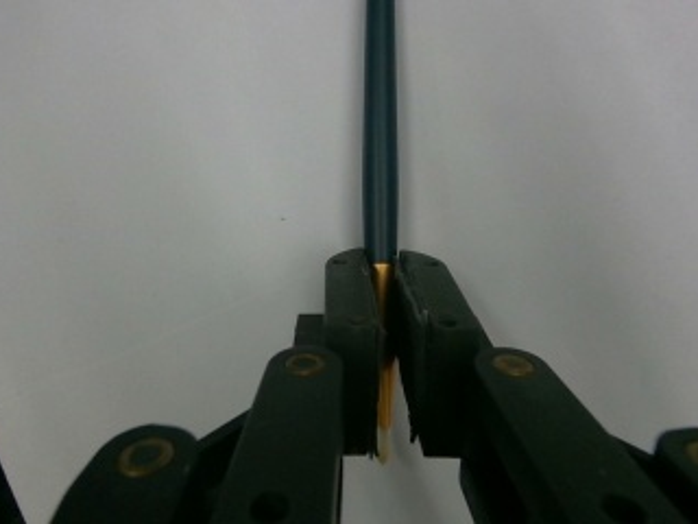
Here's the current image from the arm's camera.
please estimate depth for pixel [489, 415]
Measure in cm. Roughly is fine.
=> 6 cm
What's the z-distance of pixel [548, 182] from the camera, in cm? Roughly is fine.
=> 11 cm
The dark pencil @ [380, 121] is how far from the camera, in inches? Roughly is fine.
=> 4 in
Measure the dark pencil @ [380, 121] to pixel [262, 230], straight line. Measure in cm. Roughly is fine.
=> 4 cm
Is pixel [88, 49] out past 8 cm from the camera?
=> yes
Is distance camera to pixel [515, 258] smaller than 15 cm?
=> yes
